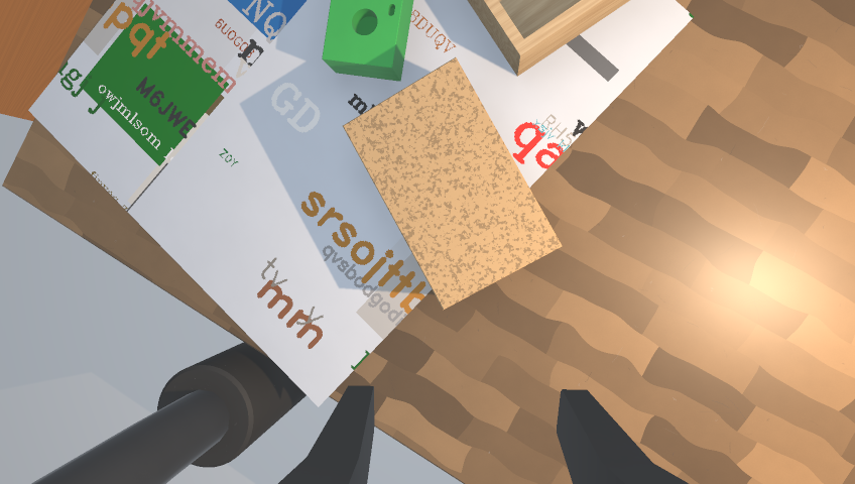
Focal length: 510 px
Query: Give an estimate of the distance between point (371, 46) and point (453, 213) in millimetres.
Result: 151 mm
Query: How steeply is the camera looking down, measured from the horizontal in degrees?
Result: 82°
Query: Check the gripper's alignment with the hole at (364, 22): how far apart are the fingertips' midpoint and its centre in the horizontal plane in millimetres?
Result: 220 mm
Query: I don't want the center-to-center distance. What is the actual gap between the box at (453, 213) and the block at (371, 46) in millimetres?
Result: 31 mm
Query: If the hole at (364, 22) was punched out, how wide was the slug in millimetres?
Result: 21 mm
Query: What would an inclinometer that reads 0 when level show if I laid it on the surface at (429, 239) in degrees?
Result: 0°
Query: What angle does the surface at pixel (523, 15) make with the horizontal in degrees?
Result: 0°
